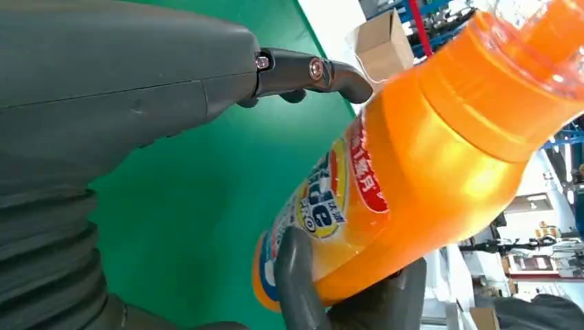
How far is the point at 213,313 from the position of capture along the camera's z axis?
318 millimetres

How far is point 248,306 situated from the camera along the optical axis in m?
0.362

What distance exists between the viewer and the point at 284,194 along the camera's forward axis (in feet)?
1.573

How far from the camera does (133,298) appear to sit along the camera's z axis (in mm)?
255

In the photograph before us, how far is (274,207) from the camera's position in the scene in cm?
45.2

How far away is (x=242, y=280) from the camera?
365mm

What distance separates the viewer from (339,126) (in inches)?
29.32
